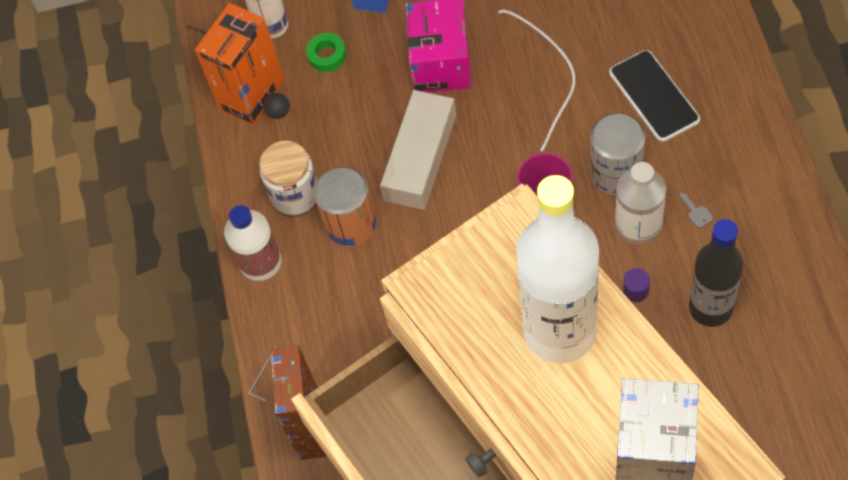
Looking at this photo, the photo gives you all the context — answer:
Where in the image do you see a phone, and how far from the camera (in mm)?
(654, 95), 2168 mm

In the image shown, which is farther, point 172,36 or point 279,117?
point 172,36

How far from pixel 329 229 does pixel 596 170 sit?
15.03 inches

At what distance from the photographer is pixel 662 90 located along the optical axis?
7.120 ft

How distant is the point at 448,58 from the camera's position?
2139 mm

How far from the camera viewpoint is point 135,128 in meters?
3.307

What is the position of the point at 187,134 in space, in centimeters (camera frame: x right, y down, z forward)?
(-52.3, -23.4, 328.7)

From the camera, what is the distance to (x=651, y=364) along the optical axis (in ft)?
4.963

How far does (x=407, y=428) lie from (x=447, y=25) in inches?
27.97

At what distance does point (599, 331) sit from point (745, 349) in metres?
0.520

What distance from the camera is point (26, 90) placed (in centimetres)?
338.2

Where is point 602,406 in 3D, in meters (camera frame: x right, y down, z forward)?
(0.180, 0.168, 1.498)

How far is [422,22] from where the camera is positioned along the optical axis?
2.171m

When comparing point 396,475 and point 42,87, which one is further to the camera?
point 42,87

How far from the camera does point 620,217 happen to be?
203.0 cm

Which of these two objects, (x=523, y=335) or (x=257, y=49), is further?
(x=257, y=49)

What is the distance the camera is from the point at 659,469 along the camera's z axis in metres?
1.297

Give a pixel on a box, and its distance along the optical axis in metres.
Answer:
(285,388), 1.829 metres

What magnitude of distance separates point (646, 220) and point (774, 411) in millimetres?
303
